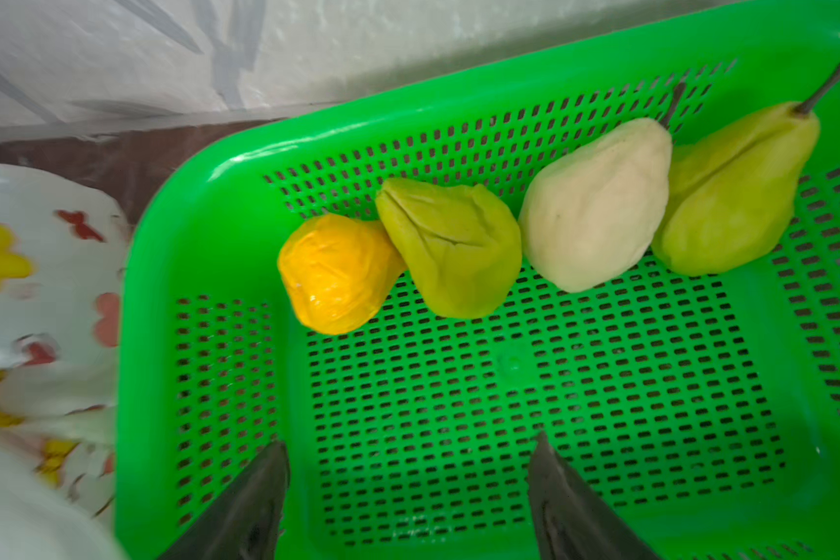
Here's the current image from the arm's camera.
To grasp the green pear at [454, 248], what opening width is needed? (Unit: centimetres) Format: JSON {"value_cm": 6.2}
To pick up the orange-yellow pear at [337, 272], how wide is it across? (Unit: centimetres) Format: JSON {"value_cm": 6.5}
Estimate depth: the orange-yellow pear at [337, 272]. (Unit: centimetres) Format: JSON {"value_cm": 17.4}
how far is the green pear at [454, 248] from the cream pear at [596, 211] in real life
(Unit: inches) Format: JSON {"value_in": 2.8}
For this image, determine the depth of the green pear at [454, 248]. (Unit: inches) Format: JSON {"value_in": 6.8}
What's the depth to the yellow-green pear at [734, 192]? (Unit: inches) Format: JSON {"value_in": 6.4}
